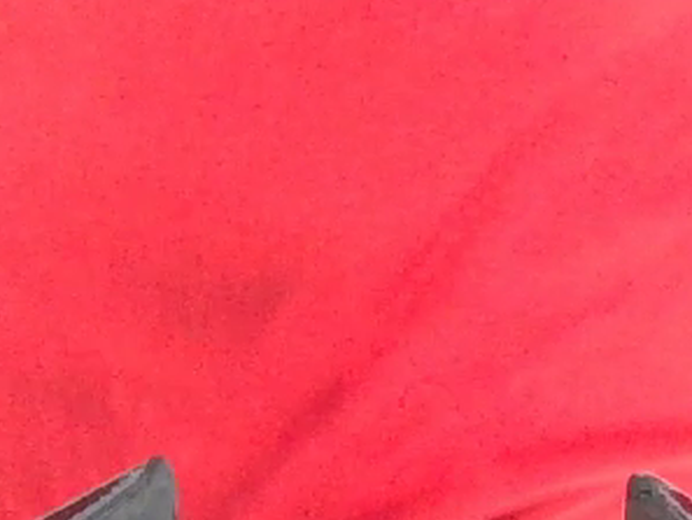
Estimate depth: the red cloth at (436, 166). Roughly 27.9 centimeters.
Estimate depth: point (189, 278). Roughly 25.3 centimeters.
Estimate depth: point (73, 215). Roughly 23.8 centimeters.
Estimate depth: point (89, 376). Roughly 24.6 centimeters.
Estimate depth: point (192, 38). Roughly 24.4 centimeters.
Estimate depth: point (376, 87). Roughly 26.7 centimeters.
